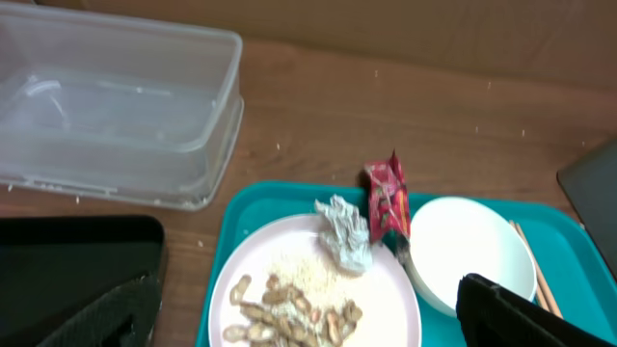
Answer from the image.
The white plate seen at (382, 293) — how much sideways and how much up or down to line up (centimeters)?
7.2 centimeters right, then 16.1 centimeters down
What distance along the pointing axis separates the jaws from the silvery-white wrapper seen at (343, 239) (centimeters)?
Around 16.6 centimeters
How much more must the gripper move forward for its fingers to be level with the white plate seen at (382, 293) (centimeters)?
Around 14.8 centimeters
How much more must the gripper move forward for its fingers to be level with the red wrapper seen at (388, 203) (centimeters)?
Around 18.4 centimeters
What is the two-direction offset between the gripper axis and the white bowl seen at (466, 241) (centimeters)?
16.0 centimeters right, then 12.7 centimeters down
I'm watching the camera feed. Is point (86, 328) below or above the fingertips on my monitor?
Below
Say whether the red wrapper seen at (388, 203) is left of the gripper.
No
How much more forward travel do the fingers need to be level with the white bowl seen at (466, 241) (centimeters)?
Around 18.3 centimeters
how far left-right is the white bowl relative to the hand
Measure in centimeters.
16.0 centimeters right
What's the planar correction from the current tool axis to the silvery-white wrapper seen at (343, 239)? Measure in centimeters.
3.4 centimeters right, then 11.1 centimeters down
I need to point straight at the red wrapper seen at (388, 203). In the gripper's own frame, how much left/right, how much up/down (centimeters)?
7.7 centimeters right, then 8.3 centimeters down
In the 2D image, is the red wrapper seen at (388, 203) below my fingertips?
No
